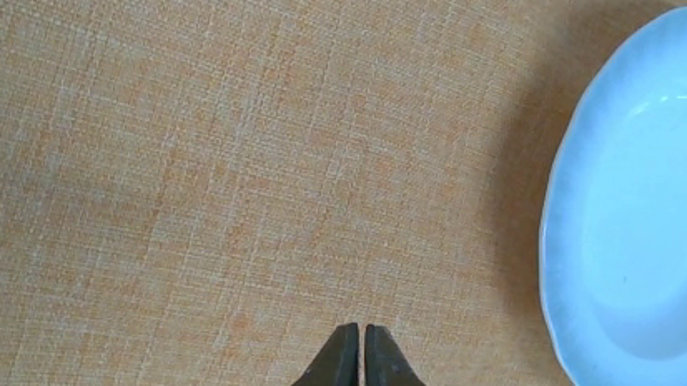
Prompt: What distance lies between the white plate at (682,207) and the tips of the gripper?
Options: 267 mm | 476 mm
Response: 267 mm

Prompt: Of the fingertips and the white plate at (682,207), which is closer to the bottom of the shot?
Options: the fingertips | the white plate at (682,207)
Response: the fingertips

